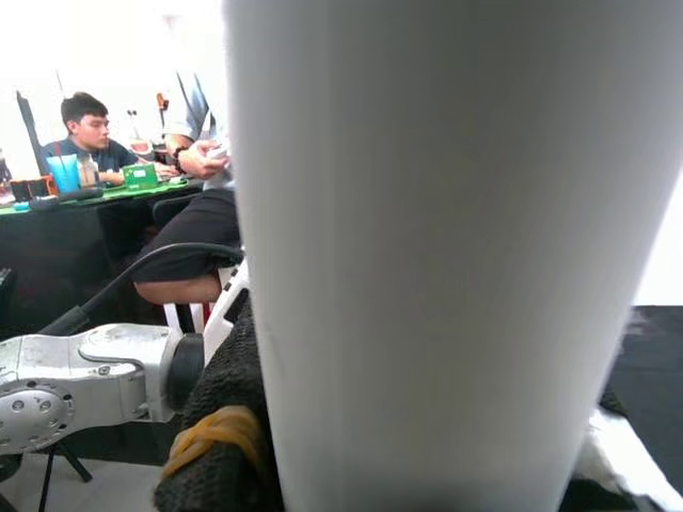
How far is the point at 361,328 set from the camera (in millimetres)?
54

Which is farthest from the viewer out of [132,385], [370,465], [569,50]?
[132,385]

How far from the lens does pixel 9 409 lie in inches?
9.41

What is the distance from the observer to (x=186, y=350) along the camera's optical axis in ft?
0.932

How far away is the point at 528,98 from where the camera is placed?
0.042 m

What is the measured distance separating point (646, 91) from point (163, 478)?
82 millimetres

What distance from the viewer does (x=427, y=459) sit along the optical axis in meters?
0.060

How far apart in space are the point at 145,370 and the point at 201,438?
0.230 m

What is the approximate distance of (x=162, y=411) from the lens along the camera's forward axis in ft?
0.893

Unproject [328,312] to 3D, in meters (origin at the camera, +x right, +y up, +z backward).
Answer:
(-0.002, -0.008, -0.054)

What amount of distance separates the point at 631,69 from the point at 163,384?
290 mm

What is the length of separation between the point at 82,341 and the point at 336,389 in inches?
10.94

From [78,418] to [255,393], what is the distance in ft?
0.812

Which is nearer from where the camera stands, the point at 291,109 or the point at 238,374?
the point at 291,109

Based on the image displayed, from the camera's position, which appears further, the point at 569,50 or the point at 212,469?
the point at 212,469

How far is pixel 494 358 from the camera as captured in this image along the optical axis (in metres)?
0.053

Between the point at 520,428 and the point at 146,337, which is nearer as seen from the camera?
the point at 520,428

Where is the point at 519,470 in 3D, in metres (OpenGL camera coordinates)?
(0.025, -0.032, -0.062)

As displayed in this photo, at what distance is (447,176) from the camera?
4.5cm

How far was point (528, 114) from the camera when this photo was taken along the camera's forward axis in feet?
0.140

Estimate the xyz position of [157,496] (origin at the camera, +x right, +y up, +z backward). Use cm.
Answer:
(-2.8, -3.7, -6.5)

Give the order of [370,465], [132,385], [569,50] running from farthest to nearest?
1. [132,385]
2. [370,465]
3. [569,50]

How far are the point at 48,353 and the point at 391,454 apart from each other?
0.278 meters
